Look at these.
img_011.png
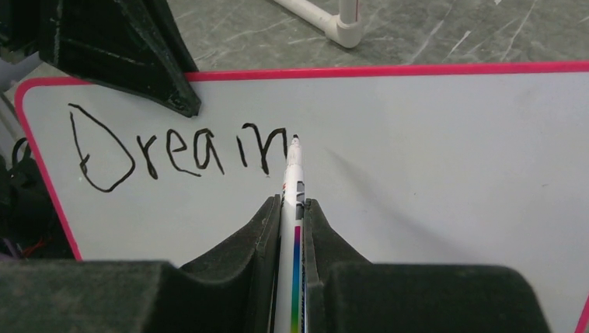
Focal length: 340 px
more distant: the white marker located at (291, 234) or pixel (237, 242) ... the white marker located at (291, 234)
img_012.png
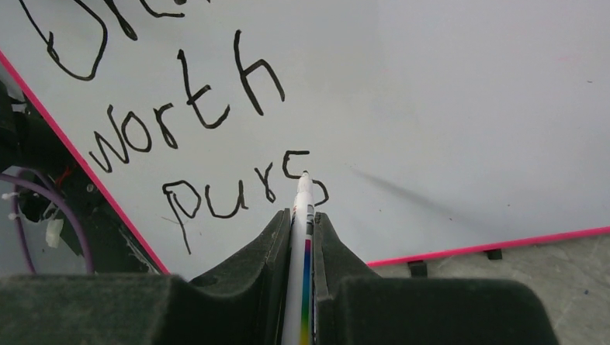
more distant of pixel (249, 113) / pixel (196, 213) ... pixel (196, 213)
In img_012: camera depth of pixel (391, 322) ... 1.2 inches
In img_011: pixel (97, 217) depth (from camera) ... 11.0 inches
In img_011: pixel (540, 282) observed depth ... 9.0 inches
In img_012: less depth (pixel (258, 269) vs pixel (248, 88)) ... pixel (258, 269)
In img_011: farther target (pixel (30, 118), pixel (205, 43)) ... pixel (205, 43)
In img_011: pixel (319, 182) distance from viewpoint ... 9.3 inches
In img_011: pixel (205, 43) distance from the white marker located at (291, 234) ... 19.0 inches
